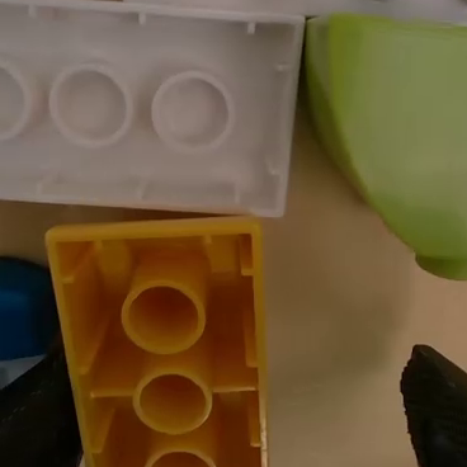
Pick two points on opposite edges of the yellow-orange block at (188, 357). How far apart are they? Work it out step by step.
Real size ≈ 3.1 cm
Opposite edges: (69, 363), (264, 354)
Apparent size = √((264 - 69)² + (363 - 354)²) = 195 px
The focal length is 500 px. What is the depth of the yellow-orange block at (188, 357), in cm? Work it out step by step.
Depth = focal length × real size / apparent size = 500 × 3.1 / 195 = 7.9 cm
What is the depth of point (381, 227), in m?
0.100
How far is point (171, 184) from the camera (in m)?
0.085
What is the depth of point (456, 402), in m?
0.073
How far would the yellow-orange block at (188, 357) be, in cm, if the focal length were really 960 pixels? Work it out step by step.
Depth = focal length × real size / apparent size = 960 × 3.1 / 195 = 15.3 cm
